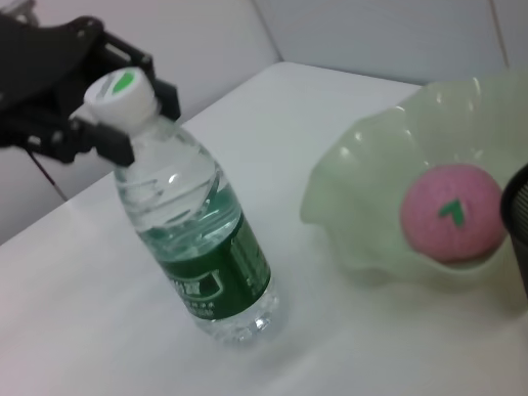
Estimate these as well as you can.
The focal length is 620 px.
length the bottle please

Roughly 190 millimeters

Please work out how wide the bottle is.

Roughly 59 millimeters

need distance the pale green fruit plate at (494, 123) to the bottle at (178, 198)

Roughly 268 millimeters

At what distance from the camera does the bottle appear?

Roughly 344 millimeters

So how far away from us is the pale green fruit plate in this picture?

Roughly 484 millimeters

